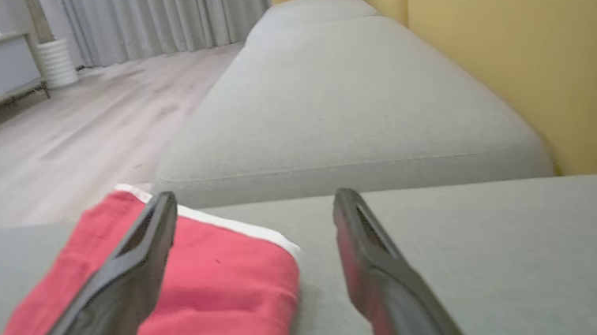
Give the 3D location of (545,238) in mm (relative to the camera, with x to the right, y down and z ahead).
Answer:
(172, 50, 293)

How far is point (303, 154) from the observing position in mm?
534

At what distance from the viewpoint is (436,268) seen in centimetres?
27.1

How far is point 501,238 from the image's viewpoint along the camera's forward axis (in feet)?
0.97

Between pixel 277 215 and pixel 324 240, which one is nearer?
pixel 324 240

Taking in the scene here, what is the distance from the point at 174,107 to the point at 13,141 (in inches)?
34.74

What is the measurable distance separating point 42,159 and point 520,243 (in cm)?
183.5

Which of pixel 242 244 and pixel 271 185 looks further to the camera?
pixel 271 185

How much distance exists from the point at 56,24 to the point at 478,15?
3.64 m

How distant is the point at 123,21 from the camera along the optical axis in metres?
3.42

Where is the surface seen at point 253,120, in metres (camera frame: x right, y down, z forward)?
(-0.073, -0.074, 0.620)

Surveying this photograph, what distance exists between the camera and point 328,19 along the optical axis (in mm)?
1481

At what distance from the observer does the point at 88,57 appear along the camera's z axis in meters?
3.56

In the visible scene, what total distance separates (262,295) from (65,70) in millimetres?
3347

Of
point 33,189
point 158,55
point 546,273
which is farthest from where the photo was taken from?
point 158,55

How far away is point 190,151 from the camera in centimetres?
57.9

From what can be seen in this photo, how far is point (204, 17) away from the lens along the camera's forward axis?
3410 mm

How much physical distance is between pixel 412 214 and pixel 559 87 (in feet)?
1.11

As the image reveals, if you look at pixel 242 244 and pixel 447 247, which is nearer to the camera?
pixel 242 244

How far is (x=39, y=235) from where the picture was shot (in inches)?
14.86

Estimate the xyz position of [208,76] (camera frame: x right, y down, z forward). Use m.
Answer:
(-0.578, -0.585, 2.464)

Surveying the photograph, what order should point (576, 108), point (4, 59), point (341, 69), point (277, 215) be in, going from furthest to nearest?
1. point (4, 59)
2. point (341, 69)
3. point (576, 108)
4. point (277, 215)

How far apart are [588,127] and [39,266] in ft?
2.00
